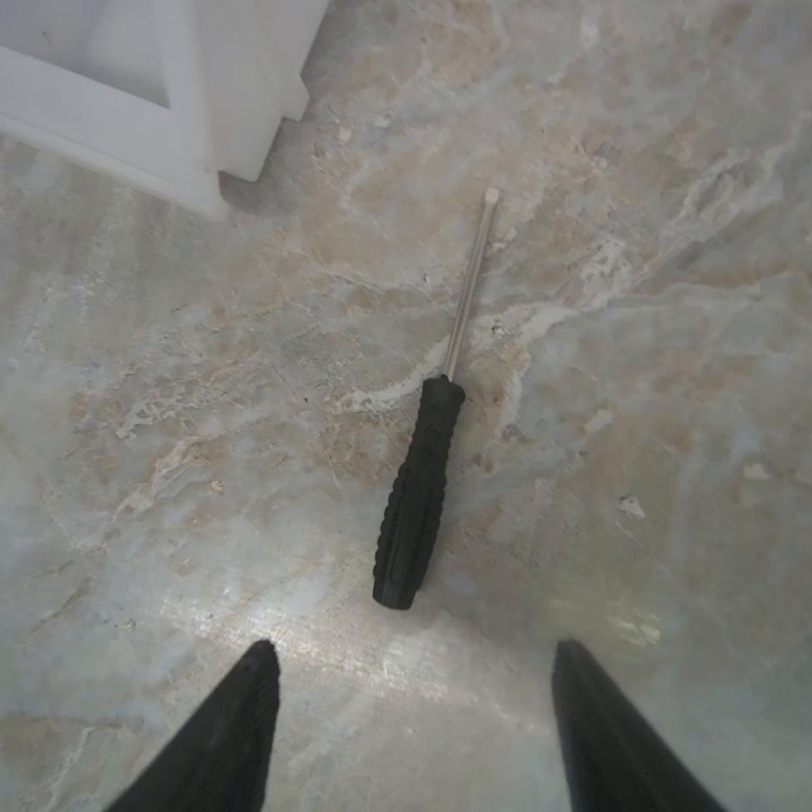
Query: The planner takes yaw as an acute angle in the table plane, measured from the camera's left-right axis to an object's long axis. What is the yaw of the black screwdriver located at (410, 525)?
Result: 75°.
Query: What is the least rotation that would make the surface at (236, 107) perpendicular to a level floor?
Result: 5°.
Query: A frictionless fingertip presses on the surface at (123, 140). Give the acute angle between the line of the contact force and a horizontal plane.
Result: 51°.
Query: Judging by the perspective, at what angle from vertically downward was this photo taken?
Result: 10°.
